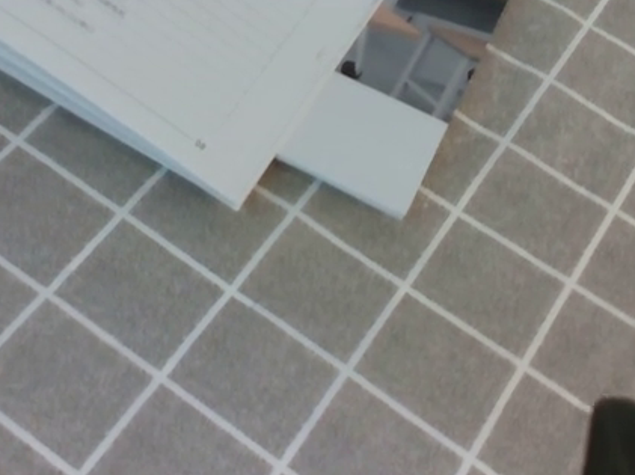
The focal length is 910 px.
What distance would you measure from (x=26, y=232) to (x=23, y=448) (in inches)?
2.90

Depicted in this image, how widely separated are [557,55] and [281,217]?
5.65 inches

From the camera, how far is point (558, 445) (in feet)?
1.01

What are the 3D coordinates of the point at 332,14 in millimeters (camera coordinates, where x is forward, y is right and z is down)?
(357, 6, -88)

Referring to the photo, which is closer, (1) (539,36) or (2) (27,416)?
(2) (27,416)

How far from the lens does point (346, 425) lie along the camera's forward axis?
298mm

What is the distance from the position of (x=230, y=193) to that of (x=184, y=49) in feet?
0.20

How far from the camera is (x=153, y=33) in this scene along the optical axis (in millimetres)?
331

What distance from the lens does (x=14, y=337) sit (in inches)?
11.53

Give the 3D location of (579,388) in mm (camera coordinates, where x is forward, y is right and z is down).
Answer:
(318, 90, 52)

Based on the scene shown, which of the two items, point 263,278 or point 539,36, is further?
point 539,36

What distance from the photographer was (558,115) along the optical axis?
370 millimetres

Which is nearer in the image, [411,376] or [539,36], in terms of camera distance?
[411,376]

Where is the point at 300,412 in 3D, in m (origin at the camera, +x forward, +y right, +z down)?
(0.298, -0.005, 0.057)

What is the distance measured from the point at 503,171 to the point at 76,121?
0.16m

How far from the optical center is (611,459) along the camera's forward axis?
0.342ft

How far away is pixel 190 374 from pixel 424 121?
0.428ft

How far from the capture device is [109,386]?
291 mm

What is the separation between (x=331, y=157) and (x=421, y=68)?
0.06m

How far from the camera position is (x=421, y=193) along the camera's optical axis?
0.34 meters

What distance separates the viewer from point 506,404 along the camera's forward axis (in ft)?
1.02
